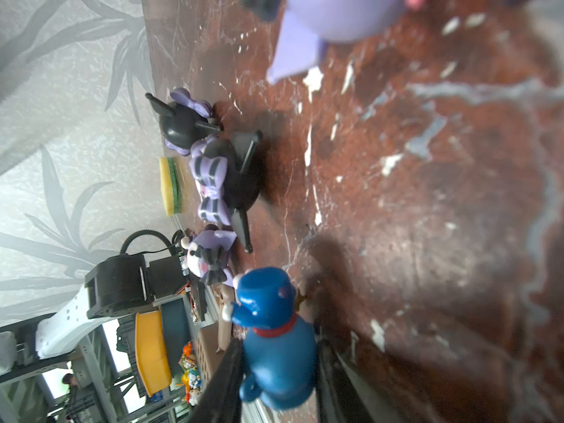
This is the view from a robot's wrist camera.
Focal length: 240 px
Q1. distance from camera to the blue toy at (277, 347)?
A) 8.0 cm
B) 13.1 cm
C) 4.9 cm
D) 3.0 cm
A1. A

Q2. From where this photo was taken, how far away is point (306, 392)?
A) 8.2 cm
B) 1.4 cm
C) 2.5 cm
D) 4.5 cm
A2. A

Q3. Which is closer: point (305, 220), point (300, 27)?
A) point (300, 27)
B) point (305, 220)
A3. A

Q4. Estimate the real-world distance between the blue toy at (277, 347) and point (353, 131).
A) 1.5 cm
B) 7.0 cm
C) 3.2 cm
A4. B

